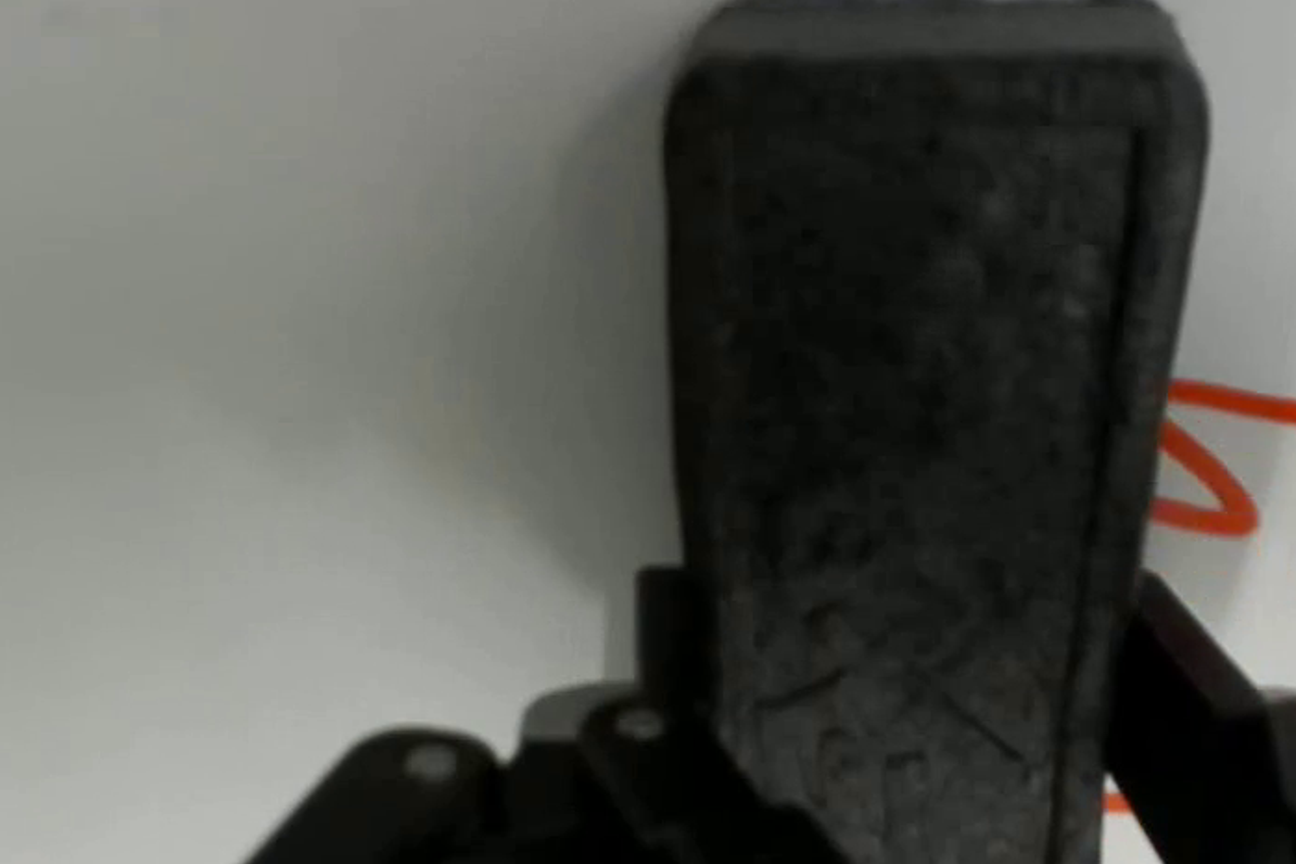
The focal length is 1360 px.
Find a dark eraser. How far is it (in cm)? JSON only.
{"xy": [935, 141], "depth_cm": 12.4}
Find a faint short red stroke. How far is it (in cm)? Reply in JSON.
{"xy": [1232, 518], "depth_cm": 18.8}
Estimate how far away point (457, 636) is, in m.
0.215
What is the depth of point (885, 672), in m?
0.149
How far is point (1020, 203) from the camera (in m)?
0.126
